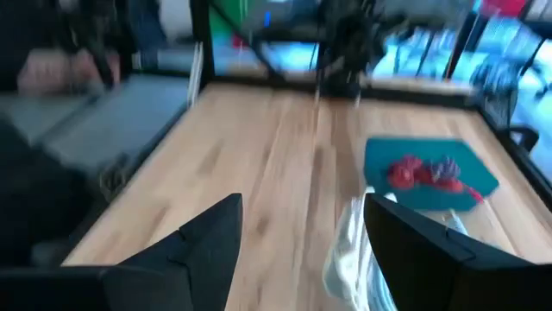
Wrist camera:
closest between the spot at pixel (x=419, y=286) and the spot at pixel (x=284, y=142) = spot at pixel (x=419, y=286)
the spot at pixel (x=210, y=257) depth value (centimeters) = 7.0
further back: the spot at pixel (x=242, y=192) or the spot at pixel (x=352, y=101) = spot at pixel (x=352, y=101)
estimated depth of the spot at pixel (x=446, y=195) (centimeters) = 40.5
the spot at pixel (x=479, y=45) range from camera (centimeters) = 315.2
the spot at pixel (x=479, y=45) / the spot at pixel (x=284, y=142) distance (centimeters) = 362.1
